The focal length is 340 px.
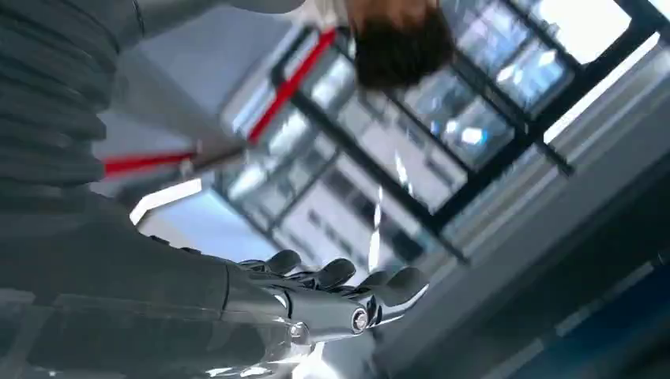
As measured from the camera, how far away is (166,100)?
1169mm
